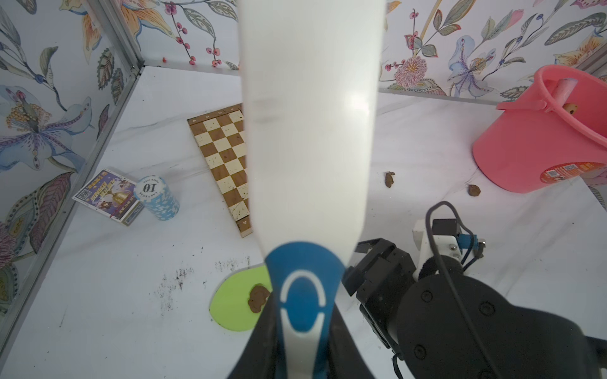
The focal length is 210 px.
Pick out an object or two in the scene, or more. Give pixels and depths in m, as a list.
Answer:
- brush (308, 131): 0.050 m

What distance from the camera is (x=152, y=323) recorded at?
0.925 ft

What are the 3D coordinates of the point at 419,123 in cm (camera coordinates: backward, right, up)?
(-55.0, 30.6, 14.8)

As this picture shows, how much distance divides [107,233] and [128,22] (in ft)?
1.430

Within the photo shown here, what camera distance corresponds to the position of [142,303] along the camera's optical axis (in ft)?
0.952

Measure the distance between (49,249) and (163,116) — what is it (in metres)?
0.273

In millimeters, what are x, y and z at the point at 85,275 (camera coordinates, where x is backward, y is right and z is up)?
(-294, -298, -118)

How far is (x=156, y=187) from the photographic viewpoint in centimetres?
29.6

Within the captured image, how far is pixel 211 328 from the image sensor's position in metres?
0.289

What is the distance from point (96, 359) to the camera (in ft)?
0.847

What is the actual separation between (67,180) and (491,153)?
0.841m

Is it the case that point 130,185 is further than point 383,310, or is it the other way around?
point 130,185

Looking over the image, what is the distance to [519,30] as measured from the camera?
520 millimetres

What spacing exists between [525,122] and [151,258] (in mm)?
674

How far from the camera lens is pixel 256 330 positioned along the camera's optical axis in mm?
60

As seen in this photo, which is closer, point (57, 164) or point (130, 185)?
point (130, 185)

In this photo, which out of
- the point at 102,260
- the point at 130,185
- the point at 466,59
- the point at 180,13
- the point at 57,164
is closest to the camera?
the point at 102,260

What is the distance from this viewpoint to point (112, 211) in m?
0.320
